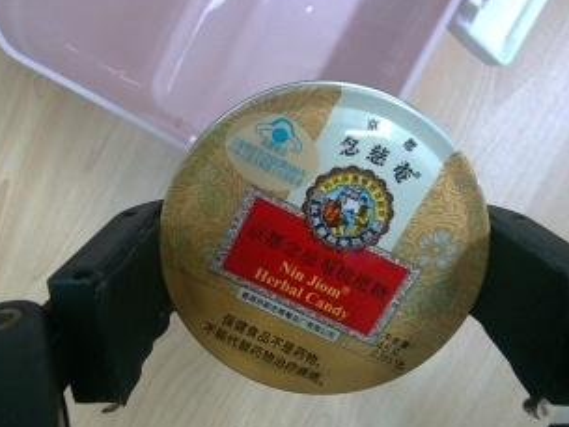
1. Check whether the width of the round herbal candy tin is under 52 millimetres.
No
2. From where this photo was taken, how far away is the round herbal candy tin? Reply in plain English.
Looks like 82 millimetres.
